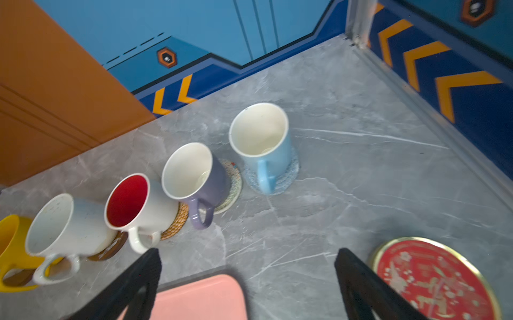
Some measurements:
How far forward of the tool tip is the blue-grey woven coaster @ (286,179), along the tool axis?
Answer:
The blue-grey woven coaster @ (286,179) is 19.7cm ahead.
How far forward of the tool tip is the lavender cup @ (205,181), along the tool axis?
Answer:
The lavender cup @ (205,181) is 15.0cm ahead.
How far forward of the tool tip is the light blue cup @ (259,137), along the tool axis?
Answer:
The light blue cup @ (259,137) is 22.1cm ahead.
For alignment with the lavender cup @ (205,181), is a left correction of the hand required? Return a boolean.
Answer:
True
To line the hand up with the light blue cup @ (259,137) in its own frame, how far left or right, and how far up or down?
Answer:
You'd move 1.8cm to the right and 2.4cm down.
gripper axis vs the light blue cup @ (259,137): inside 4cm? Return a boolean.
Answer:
True
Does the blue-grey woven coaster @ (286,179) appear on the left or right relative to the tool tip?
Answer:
The answer is right.
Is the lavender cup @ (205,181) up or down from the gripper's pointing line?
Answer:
You'd move down.
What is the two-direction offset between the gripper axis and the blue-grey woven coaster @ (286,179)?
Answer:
Move 6.4cm to the right and 8.7cm down.
